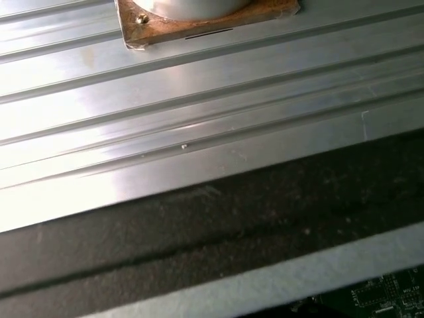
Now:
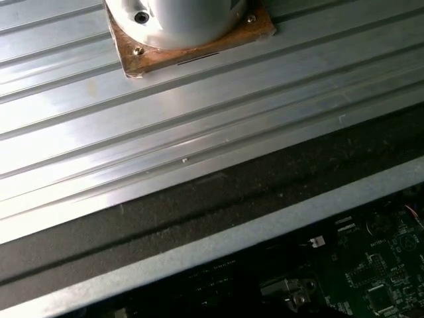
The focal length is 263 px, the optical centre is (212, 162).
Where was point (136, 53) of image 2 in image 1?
[139, 21]
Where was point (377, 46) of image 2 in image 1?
[414, 34]
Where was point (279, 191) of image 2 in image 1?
[305, 225]
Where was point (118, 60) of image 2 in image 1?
[119, 28]
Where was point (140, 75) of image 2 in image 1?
[141, 47]
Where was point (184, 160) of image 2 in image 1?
[183, 146]
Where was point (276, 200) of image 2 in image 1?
[299, 239]
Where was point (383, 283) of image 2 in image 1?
[393, 306]
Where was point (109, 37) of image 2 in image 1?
[111, 1]
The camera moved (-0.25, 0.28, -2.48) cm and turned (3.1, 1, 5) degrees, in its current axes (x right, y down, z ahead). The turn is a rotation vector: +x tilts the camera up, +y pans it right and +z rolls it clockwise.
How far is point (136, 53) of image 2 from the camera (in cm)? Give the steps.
Match in image 1: (139, 21)
Lens distortion: small
Without the rotation = (139, 21) rotated by (-3.1, -1, -5) degrees = (125, 45)
Shift in x = 125 - 136 = -11 px
Pixels from centre = 125 - 212 = -87 px
Depth = (focal length * move right - pixels from centre * move ahead) / shift = (263 * (-0.25) - (-87) * (-2.48)) / (-11) = (-65.75 - 215.76) / (-11) = -281.51 / (-11) = 25.6 cm
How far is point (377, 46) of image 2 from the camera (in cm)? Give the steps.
Match in image 1: (414, 34)
Lens distortion: small
Without the rotation = (414, 34) rotated by (-3.1, -1, -5) degrees = (391, 37)
Shift in x = 391 - 377 = 14 px
Pixels from centre = 391 - 212 = 179 px
Depth = (focal length * move right - pixels from centre * move ahead) / shift = (263 * (-0.25) - 179 * (-2.48)) / 14 = (-65.75 - (-443.92)) / 14 = 378.17 / 14 = 27.0 cm
